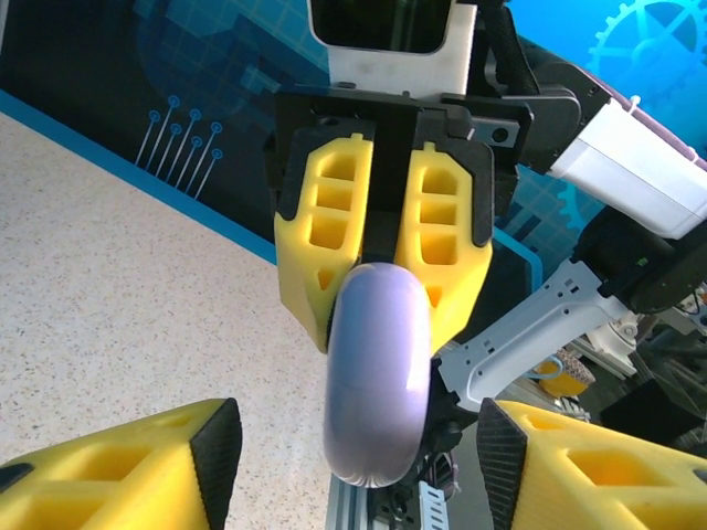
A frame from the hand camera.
* **shallower of the surface at (355, 430) and the surface at (208, 258):** The surface at (355, 430)
* **viewer distance to the surface at (346, 417):** 84 millimeters
* **the surface at (355, 430) to the surface at (346, 417) straight line:** 3 millimeters
